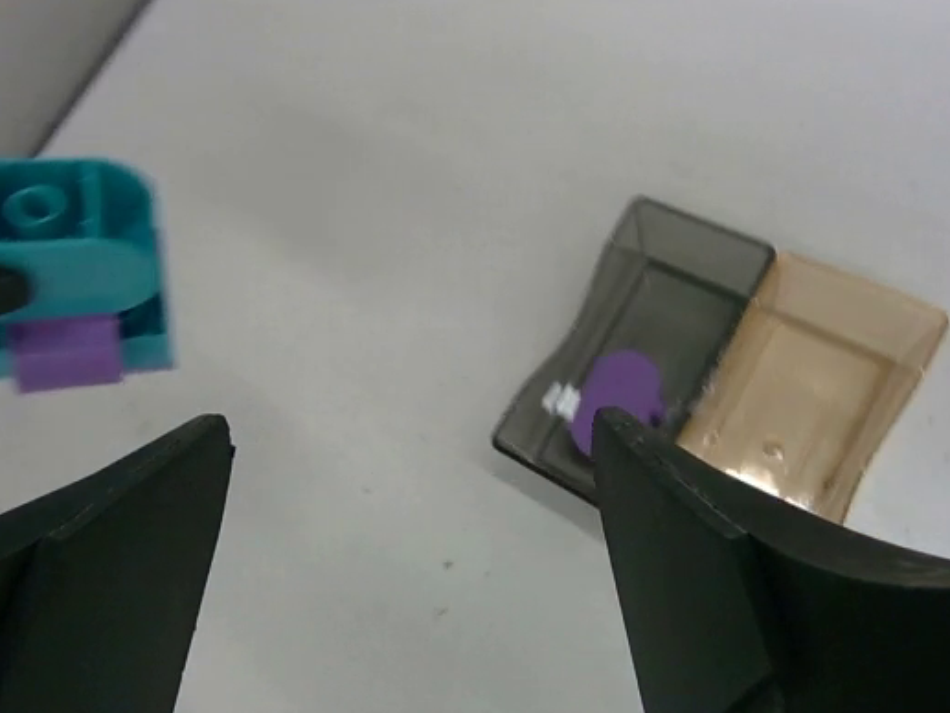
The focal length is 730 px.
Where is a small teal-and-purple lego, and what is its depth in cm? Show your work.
Position in the image: (70, 221)
Endpoints: (34, 160), (60, 388)
Size in the image = √((60 − 34)² + (388 − 160)²) = 229 px
Real size ≈ 7.0 cm
Depth = focal length × real size / size in the image = 730 × 7.0 / 229 = 22.3 cm
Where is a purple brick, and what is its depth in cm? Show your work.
Position in the image: (61, 353)
Endpoints: (61, 318), (69, 387)
Size in the image = √((69 − 61)² + (387 − 318)²) = 69 px
Real size ≈ 2.2 cm
Depth = focal length × real size / size in the image = 730 × 2.2 / 69 = 23.3 cm
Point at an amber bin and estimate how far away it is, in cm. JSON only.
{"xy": [829, 353], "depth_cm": 39.7}
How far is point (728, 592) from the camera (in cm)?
8.0
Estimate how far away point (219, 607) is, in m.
0.461
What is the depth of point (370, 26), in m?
0.586
